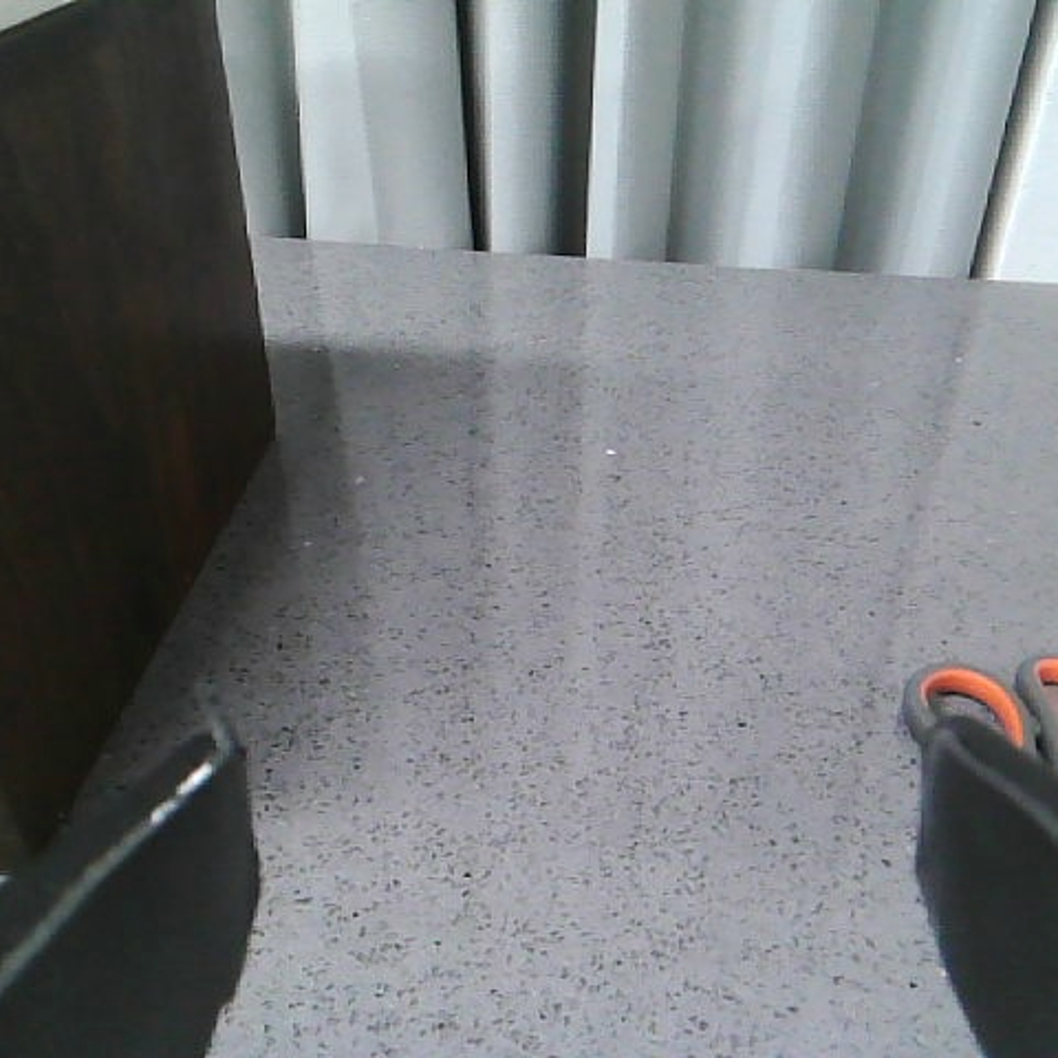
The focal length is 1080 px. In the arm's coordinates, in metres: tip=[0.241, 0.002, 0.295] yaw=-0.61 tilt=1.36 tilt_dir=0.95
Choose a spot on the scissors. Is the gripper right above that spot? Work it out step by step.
Scissors: at (1026, 715)
Spot straight below the gripper: below the picture
Offset right in the picture ≈ 0.152 m
Offset up in the picture ≈ 0.186 m
Picture right, in the arm's axes = (cos(yaw), sin(yaw)) = (cos(-0.61), sin(-0.61)) = (0.820, -0.573)
Picture up, in the arm's axes = (-sin(yaw), cos(yaw)) = (0.573, 0.820)
Move = offset right × picture right + offset up × picture up = 0.152 × (0.820, -0.573) + 0.186 × (0.573, 0.820) = (0.231, 0.065) m
New position = tip + move = (0.241, 0.002) + (0.231, 0.065) = (0.472, 0.067) m
Length of the move = √(0.231² + 0.065²) = 0.240 m
Lined up (within 0.02 m)? 0.240 ≥ 0.02, so no
